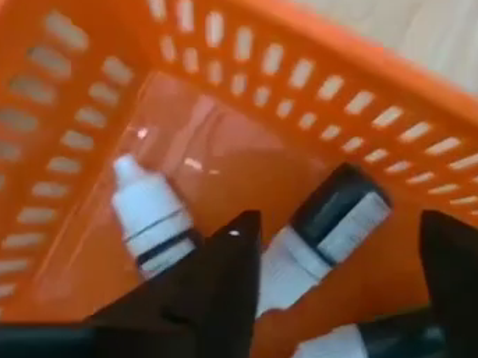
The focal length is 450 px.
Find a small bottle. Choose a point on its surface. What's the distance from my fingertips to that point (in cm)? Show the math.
Where the fingertips would meet: at (339, 225), depth ≈ 11.0 cm
Small bottle: at (344, 209), depth ≈ 11.8 cm
Ahead = object depth - fingertip depth = 11.8 - 11.0 = 0.8 cm
Right of the fingertips ≈ 0.2 cm
Down from the fingertips ≈ -0.3 cm
Straight-line distance = √(ahead² + right² + down²) = √(0.8² + 0.2² + (-0.3)²) = 0.9 cm
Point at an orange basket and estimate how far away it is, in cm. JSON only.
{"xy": [124, 50], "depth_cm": 11.6}
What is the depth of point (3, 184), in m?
0.097
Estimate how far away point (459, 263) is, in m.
0.085
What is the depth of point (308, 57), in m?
0.093
